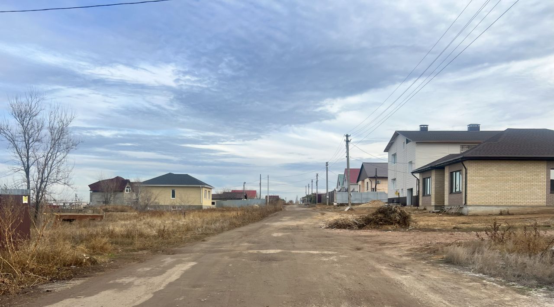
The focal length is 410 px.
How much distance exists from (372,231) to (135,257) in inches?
456

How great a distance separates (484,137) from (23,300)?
42018 mm

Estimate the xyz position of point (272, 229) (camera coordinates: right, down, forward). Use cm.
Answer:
(-24, 397, 2123)

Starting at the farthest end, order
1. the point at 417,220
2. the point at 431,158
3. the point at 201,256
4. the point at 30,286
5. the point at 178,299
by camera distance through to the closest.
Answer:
the point at 431,158 → the point at 417,220 → the point at 201,256 → the point at 30,286 → the point at 178,299

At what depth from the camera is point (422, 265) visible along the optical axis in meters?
9.48

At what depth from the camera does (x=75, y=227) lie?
17.9 meters

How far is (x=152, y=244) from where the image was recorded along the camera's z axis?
14.2m

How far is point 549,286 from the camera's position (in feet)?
23.1

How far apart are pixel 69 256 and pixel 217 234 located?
9.80 metres

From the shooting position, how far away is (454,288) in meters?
7.00

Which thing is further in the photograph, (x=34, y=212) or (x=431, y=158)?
(x=431, y=158)

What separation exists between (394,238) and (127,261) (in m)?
9.82

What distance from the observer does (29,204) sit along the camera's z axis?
9602 mm

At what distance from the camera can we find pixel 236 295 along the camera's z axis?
21.1 ft

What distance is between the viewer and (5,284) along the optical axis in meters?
7.05

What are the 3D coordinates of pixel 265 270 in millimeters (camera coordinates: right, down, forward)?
(-238, 2521, 8750)

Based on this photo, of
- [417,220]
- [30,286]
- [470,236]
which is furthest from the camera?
[417,220]

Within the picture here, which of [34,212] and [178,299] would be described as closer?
[178,299]

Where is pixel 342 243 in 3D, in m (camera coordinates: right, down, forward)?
(2.31, 3.17, 14.29)

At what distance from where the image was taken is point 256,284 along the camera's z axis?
23.9 feet

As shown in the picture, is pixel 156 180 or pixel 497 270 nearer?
pixel 497 270

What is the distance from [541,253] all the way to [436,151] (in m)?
32.8

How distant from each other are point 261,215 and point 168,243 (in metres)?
20.7
